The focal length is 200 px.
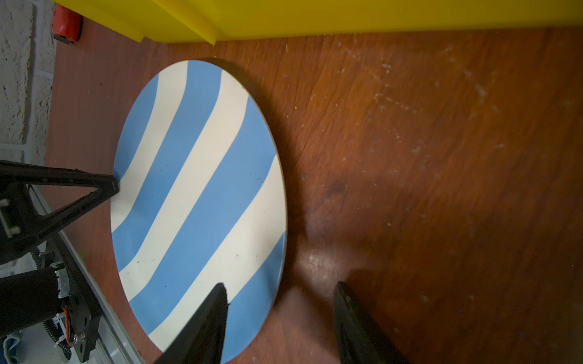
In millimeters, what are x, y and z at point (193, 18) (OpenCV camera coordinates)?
(-46, -80, 109)

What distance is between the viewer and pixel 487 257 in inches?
2.84

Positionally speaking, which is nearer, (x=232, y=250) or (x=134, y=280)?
(x=232, y=250)

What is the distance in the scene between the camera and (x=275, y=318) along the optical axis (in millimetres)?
118

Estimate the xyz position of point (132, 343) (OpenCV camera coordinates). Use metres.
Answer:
(-0.149, 0.158, 0.206)

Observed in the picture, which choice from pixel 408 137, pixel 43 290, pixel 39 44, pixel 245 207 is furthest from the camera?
pixel 39 44

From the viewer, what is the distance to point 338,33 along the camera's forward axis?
0.10 metres

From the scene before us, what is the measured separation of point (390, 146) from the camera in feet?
0.29

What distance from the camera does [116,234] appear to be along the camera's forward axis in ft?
0.69

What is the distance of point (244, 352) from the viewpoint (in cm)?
12.9

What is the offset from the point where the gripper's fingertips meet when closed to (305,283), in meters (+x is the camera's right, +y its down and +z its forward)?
(0.014, 0.002, 0.014)

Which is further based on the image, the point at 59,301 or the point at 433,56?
the point at 59,301

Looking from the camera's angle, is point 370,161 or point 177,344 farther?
point 370,161

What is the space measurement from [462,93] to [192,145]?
0.15m

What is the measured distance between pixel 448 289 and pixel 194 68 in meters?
0.18

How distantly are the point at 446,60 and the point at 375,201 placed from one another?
0.192ft

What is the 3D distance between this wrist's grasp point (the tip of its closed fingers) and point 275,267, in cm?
1.5

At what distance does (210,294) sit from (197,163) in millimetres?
89

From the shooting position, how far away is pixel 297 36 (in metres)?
0.11

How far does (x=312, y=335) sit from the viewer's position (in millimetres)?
106

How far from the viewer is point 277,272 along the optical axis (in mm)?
108

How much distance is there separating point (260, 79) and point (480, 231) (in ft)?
0.41

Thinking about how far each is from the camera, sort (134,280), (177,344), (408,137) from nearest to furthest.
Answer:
(177,344) → (408,137) → (134,280)

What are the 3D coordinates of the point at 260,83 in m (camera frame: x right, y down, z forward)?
(-0.012, -0.054, 0.125)

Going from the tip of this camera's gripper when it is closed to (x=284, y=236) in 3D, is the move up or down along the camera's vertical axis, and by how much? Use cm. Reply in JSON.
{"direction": "up", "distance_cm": 2.2}

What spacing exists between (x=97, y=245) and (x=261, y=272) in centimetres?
25.9

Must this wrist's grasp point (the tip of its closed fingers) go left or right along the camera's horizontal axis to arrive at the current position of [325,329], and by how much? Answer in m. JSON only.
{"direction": "right", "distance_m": 0.024}
